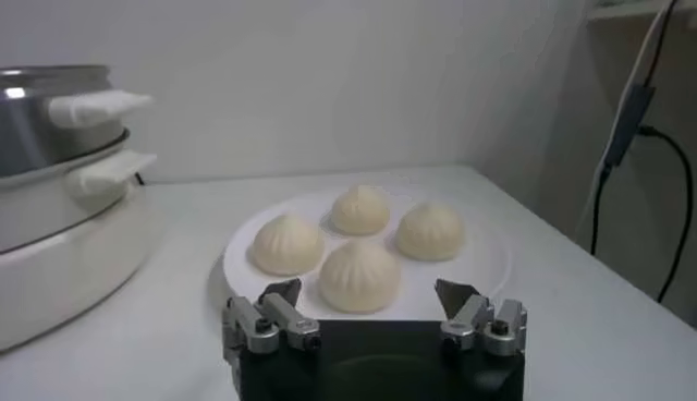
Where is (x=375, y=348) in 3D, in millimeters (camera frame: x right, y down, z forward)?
(9, 59, 143)

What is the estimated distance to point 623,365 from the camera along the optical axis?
307mm

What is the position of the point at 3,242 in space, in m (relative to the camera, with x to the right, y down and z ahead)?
(-0.282, 0.033, 0.287)

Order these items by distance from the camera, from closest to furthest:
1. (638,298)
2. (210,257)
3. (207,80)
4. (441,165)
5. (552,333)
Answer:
(552,333) < (638,298) < (210,257) < (207,80) < (441,165)

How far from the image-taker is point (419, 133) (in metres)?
0.69

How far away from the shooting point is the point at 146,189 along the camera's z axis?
2.257 ft

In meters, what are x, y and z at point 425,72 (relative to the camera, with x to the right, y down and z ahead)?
(0.132, -0.235, 0.646)

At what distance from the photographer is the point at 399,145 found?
2.271ft

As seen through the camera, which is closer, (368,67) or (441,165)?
(368,67)

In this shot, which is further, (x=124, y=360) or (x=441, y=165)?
(x=441, y=165)

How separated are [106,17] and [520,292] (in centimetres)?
72.3

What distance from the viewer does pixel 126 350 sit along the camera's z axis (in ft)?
1.06

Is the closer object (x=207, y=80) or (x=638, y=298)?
(x=638, y=298)

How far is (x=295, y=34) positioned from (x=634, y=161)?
0.75 meters

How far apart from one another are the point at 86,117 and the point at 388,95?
18.52 inches

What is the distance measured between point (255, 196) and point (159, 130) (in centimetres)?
20.4

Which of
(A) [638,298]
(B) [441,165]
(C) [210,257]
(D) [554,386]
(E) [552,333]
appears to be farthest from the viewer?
(B) [441,165]

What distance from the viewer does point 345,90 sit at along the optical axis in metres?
0.64

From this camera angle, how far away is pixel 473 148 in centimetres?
71.1

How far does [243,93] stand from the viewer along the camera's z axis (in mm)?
625

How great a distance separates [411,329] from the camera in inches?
6.12

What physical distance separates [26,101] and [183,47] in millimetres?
356

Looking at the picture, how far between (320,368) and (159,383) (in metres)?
0.23
